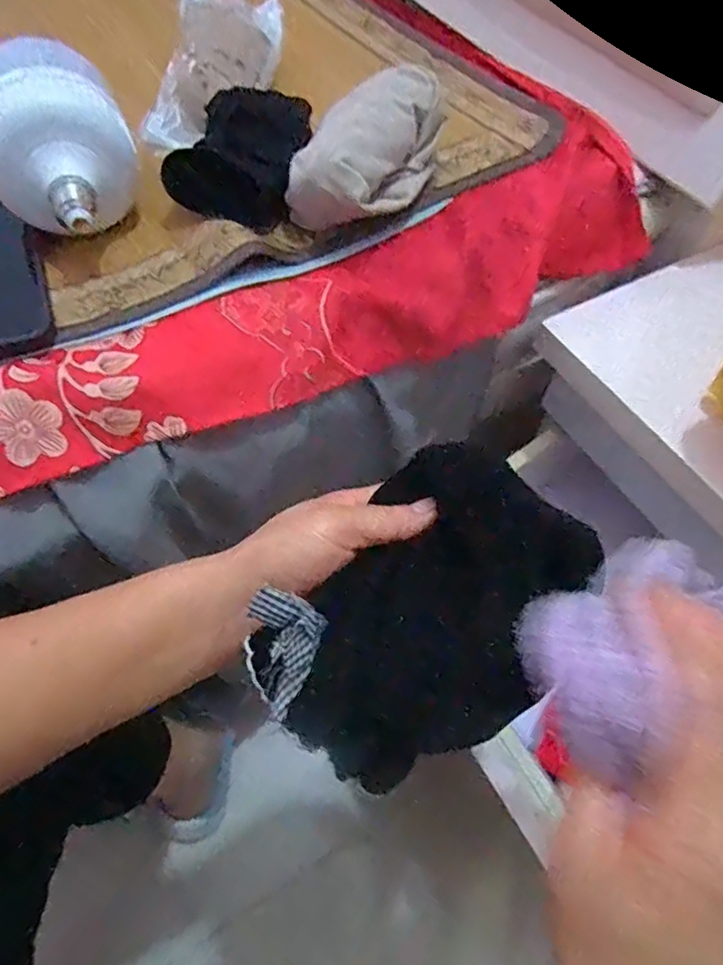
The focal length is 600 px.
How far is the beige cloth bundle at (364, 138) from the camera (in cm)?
40.8
